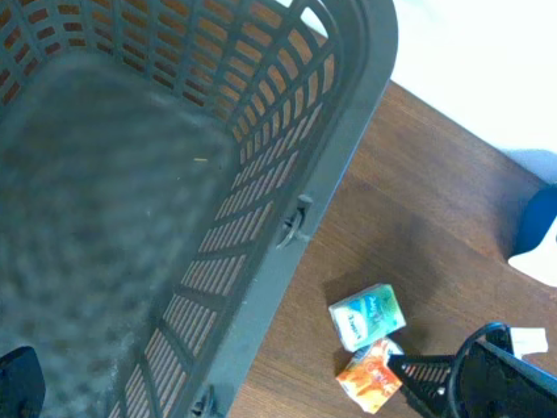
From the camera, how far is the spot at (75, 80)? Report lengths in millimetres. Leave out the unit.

457

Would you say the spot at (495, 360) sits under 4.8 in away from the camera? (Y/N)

Y.

